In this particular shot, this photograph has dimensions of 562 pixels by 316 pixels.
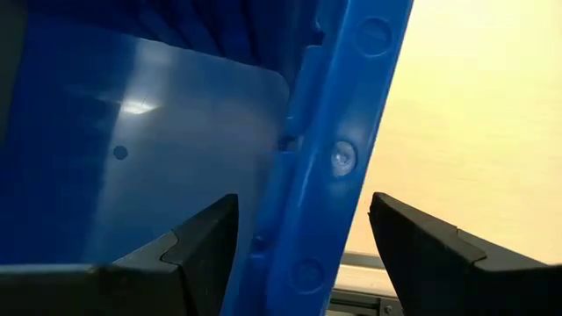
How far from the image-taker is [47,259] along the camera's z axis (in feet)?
0.79

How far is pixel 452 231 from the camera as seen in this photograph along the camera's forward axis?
0.242 ft

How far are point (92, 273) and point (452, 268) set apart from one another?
0.225 feet

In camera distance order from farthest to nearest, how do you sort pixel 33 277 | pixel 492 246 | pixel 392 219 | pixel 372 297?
pixel 372 297 > pixel 392 219 > pixel 492 246 > pixel 33 277

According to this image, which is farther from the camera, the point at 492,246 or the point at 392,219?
the point at 392,219

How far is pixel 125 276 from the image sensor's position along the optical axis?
0.04 meters

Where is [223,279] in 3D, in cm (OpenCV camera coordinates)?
(-1.7, 3.6, 8.5)

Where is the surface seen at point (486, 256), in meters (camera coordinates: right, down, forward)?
(0.044, 0.021, 0.061)

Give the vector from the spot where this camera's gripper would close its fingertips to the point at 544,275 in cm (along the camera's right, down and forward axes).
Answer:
(3.0, -0.1, -6.5)

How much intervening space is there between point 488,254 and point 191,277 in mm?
65

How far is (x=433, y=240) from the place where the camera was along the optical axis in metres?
0.07

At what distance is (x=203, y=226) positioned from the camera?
7.6 cm

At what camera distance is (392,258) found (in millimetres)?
89

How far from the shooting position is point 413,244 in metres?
0.08

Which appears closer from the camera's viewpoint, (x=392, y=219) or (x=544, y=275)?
(x=544, y=275)

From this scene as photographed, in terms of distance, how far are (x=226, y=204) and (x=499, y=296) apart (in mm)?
72

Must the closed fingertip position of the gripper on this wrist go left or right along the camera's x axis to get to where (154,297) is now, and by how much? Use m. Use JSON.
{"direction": "left", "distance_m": 0.032}

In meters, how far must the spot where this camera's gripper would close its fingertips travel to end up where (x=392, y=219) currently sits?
0.03

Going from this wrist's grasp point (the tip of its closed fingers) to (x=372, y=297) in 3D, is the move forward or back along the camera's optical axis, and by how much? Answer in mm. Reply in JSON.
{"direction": "forward", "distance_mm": 207}

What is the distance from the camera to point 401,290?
0.278 ft

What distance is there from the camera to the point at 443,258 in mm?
66

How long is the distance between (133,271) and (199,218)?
0.04 metres

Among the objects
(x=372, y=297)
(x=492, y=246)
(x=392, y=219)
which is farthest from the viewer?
(x=372, y=297)

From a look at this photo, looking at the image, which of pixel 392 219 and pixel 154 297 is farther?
pixel 392 219

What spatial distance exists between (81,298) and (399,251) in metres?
0.08

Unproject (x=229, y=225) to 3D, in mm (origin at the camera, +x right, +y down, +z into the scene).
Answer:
(-16, 21, 88)
